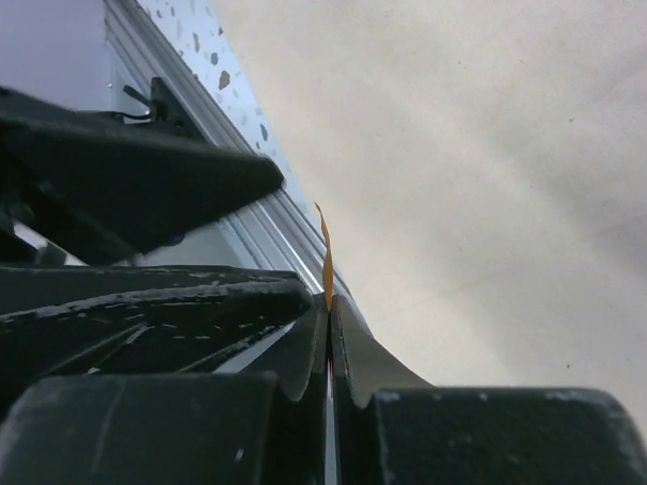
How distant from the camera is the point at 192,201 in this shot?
13.3 centimetres

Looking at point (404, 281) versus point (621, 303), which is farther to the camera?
point (404, 281)

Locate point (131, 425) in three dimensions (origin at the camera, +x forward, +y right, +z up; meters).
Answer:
(0.032, -0.015, -0.014)

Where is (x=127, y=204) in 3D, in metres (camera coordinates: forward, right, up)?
(0.130, -0.060, 0.012)

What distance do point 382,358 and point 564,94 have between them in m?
0.155

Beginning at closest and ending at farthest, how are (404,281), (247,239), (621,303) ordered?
(621,303), (404,281), (247,239)

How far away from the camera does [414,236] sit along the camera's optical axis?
26.3cm

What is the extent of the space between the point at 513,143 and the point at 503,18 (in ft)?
0.183

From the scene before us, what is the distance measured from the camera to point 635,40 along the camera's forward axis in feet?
0.504

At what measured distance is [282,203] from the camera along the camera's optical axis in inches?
14.92

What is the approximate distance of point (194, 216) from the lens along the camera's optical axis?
0.451 ft

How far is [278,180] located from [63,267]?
0.068 meters

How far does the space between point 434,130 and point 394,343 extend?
0.152m

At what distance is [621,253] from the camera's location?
0.568 ft

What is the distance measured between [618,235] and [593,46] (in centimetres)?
7.7

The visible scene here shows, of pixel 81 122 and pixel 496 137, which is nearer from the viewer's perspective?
pixel 81 122

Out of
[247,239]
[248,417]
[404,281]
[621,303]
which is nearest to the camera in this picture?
[248,417]

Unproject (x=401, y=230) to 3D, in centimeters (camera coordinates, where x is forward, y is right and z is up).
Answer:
(27.0, 5.1, 0.8)

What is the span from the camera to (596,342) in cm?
18.9

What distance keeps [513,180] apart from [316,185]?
0.161 m

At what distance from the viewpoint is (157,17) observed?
19.53 inches

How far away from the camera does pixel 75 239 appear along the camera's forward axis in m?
0.136

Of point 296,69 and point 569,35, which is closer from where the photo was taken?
point 569,35
